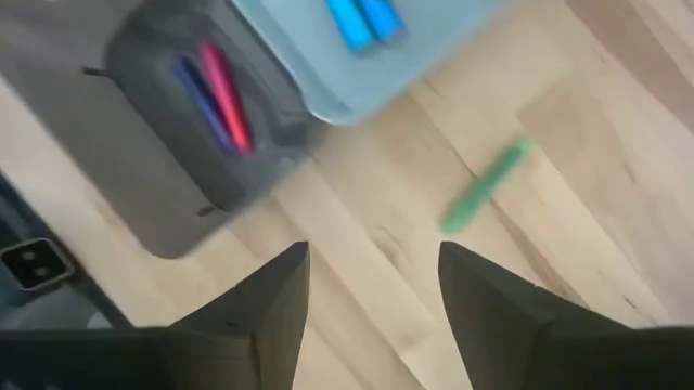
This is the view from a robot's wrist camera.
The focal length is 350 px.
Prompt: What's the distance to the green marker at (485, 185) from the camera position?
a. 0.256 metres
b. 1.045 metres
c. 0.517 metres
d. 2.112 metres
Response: a.

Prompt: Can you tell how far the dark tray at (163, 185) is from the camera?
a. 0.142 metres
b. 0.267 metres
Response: b.

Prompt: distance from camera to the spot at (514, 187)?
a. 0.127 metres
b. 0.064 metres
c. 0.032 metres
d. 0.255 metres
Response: d.

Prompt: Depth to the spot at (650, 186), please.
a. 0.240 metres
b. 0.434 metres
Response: a.

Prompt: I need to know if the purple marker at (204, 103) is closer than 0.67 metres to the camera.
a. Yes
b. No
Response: a.

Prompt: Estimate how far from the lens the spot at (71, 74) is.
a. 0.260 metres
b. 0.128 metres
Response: a.

